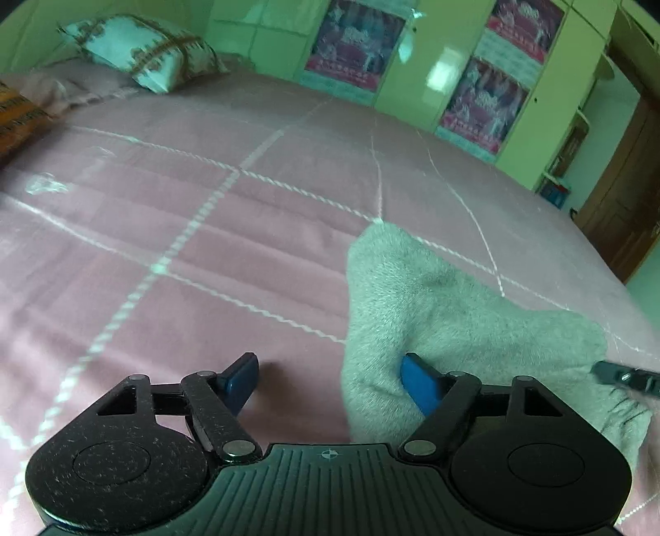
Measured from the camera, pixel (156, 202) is 8.4 inches away.
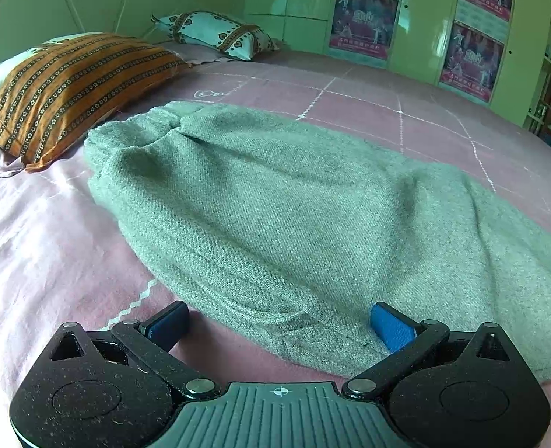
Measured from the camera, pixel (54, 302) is 4.2 inches away.
